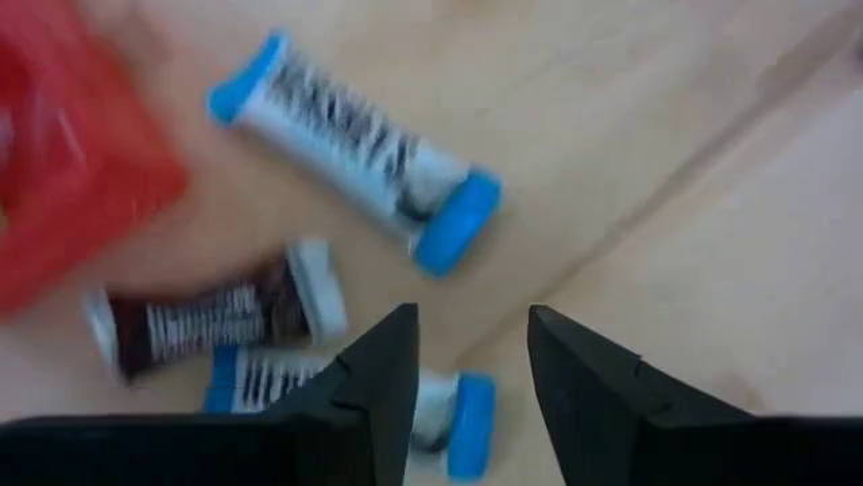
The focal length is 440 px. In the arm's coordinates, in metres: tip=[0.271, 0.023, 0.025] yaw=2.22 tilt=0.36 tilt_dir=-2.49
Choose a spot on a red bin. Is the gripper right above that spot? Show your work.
Red bin: at (91, 169)
Spot straight below the gripper: (467, 306)
Offset right in the picture ≈ -0.092 m
Offset up in the picture ≈ 0.038 m
Picture right, in the arm's axes = (cos(yaw), sin(yaw)) = (cos(2.22), sin(2.22)) = (-0.605, 0.797)
Picture up, in the arm's axes = (-sin(yaw), cos(yaw)) = (-0.797, -0.605)
Move = offset right · picture right + offset up · picture up = -0.092 · (-0.605, 0.797) + 0.038 · (-0.797, -0.605) = (0.025, -0.096) m
Goal = tip + move = (0.271, 0.023) + (0.025, -0.096) = (0.296, -0.073) m
Length of the move = √(0.025² + (-0.096)²) = 0.099 m
Lined up (within 0.02 m)? 0.099 ≥ 0.02, so no
